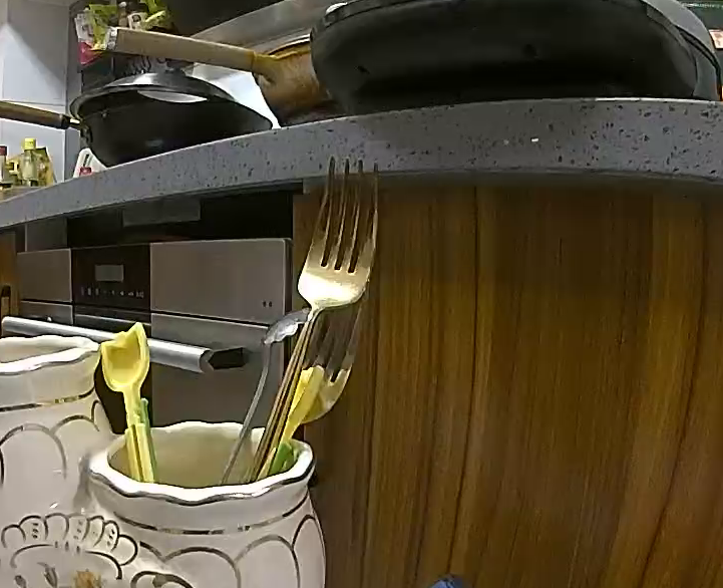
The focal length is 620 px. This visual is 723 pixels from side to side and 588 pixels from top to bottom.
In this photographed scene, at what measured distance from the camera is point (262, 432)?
0.788ft

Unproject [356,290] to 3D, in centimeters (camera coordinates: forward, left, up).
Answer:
(23.6, 0.2, 0.1)

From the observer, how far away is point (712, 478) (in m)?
0.31

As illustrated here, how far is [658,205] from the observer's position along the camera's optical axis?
1.090 feet

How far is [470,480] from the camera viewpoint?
41.1 centimetres

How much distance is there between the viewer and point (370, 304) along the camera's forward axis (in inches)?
18.24

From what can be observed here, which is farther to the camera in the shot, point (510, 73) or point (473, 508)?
point (473, 508)

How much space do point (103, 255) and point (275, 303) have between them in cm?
29.4

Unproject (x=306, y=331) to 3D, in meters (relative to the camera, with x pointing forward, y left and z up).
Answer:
(0.234, 0.021, -0.014)

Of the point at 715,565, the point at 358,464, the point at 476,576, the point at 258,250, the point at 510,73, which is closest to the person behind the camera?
the point at 715,565

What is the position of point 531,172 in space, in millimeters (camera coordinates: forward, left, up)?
(361, -105, 76)

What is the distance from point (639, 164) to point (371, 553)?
34.6 cm

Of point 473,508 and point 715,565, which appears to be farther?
point 473,508

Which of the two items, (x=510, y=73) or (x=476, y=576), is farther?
(x=476, y=576)

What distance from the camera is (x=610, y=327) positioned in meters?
0.35

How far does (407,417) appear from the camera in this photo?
443mm

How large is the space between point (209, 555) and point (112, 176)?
1.779 feet

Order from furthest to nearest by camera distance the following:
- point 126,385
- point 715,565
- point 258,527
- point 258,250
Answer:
point 258,250 → point 715,565 → point 126,385 → point 258,527

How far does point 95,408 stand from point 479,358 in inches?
10.32

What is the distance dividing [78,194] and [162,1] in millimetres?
867

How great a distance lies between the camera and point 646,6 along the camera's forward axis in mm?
332

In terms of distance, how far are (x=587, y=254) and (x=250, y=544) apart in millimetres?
272

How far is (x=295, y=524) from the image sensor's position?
196 mm
